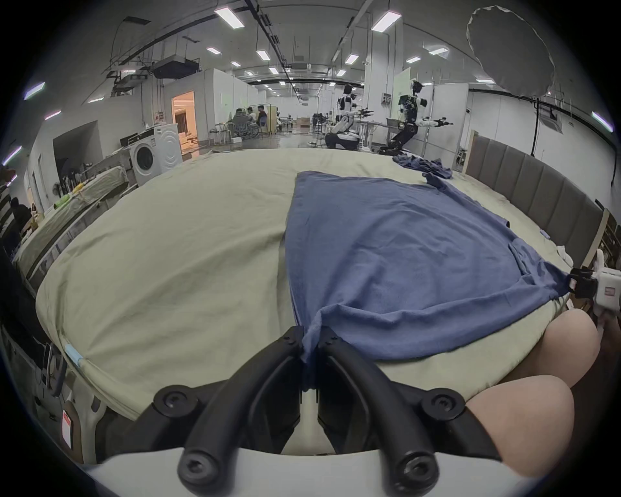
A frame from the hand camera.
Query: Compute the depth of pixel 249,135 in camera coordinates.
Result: 562.8 cm
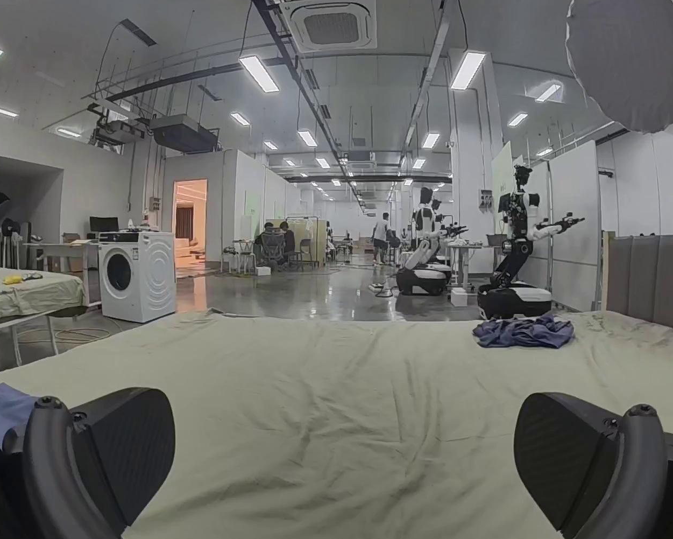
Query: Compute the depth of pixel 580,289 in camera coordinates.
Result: 255.2 cm
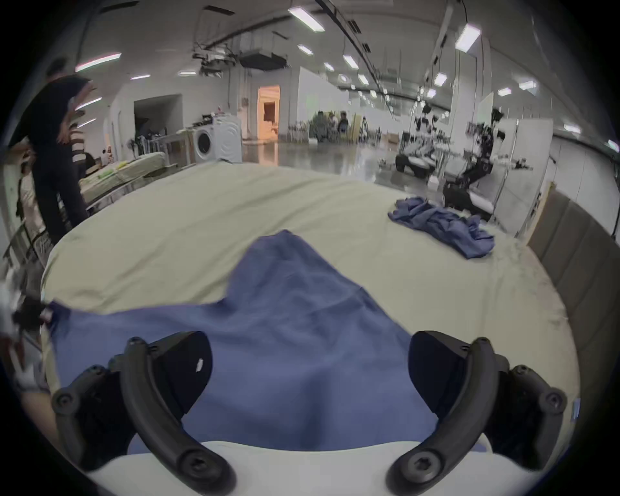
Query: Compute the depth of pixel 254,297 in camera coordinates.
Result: 24.6 cm
